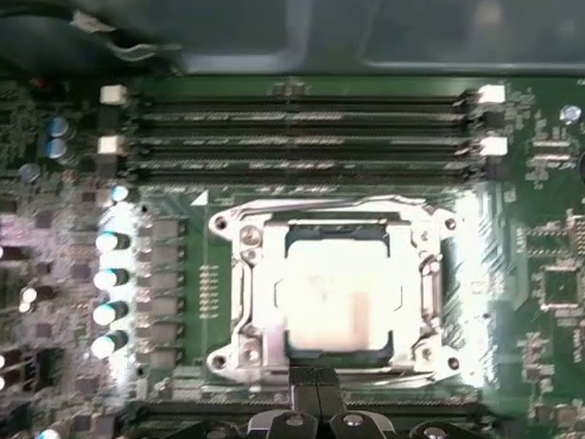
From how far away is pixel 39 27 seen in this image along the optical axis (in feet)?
0.504

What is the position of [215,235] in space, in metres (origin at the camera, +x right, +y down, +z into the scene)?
(-0.032, 0.007, 0.194)

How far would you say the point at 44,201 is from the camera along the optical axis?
0.195 m

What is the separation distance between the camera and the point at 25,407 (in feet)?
0.620

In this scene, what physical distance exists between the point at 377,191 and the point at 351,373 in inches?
2.89

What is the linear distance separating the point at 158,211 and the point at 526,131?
0.518ft

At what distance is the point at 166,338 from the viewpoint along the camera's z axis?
186mm

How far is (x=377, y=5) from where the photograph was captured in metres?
0.144

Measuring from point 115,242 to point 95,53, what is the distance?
0.243 ft

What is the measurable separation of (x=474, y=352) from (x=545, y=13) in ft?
0.420

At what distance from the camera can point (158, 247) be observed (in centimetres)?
18.9

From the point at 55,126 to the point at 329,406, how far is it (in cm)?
15.1

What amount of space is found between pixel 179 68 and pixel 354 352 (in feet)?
0.448

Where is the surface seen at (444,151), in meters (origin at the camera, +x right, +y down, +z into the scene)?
(0.062, -0.028, 0.193)

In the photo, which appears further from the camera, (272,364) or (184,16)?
(272,364)

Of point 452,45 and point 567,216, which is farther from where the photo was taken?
point 567,216

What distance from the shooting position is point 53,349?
0.192 metres

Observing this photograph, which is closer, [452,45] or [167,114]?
[452,45]

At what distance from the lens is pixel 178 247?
191 mm

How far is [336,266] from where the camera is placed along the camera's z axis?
0.186 m

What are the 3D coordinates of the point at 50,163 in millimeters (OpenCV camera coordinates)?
(-102, -24, 196)
